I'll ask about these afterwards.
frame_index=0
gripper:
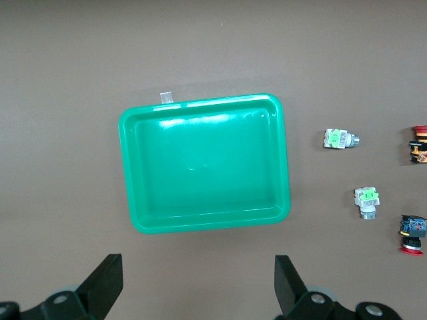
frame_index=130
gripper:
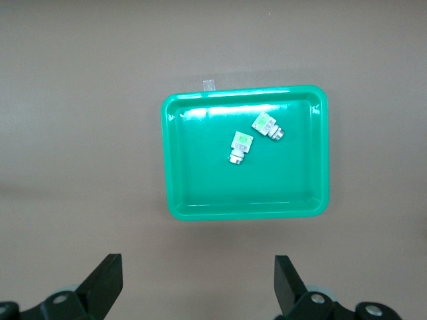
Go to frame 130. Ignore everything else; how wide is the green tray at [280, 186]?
Roughly 33.6 centimetres.

